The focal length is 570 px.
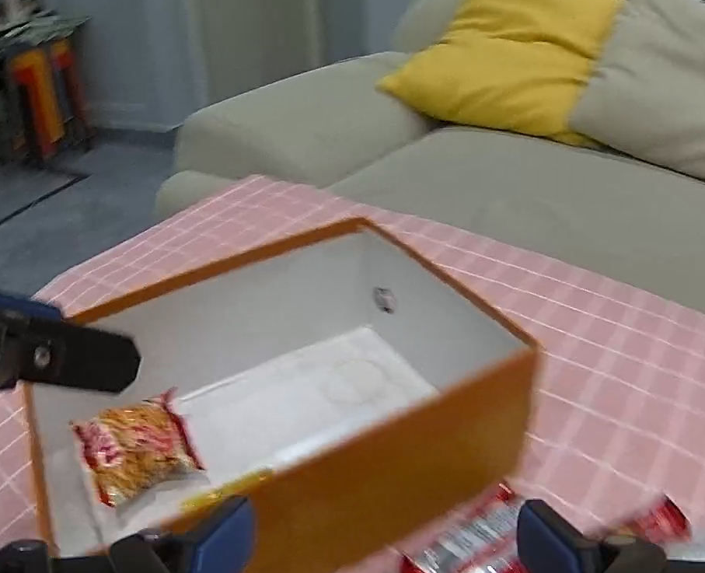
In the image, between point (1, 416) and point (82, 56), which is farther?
point (82, 56)

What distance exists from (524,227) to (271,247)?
37.7 cm

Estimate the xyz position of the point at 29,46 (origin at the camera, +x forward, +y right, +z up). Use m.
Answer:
(2.124, -1.411, 1.102)

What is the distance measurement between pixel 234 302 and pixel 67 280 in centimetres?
33.6

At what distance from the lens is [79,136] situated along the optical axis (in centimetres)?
250.1

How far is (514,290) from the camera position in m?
0.591

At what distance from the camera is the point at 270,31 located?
2.687 meters

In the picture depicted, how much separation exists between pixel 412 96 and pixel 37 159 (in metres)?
2.111

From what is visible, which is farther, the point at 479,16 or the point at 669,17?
the point at 479,16

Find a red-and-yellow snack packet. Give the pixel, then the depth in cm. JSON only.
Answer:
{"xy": [137, 450], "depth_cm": 37.4}

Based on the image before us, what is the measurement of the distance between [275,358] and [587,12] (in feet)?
3.018

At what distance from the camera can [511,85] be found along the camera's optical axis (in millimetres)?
962

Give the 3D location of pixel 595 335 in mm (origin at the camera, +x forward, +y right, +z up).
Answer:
(517, 228, -42)

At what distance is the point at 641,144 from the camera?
84.0 cm

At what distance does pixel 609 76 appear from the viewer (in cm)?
86.7

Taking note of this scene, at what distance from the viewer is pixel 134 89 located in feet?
7.777

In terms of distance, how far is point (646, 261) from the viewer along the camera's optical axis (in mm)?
631

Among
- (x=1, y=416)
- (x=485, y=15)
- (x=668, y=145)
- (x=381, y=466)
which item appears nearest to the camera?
(x=381, y=466)
